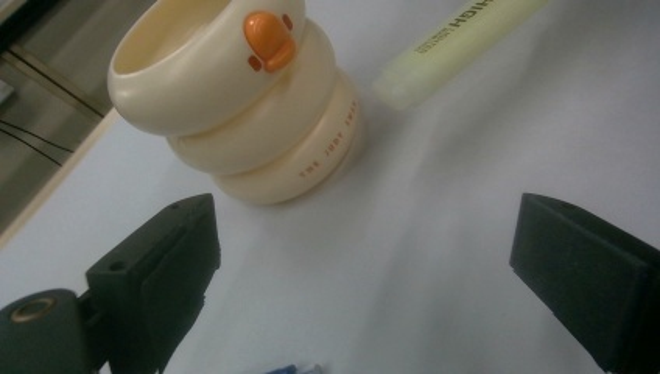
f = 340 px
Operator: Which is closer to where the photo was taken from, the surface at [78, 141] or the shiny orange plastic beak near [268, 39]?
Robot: The shiny orange plastic beak near [268, 39]
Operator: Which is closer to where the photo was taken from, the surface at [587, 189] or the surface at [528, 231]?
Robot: The surface at [528, 231]
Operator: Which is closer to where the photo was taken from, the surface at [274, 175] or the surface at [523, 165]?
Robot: The surface at [523, 165]
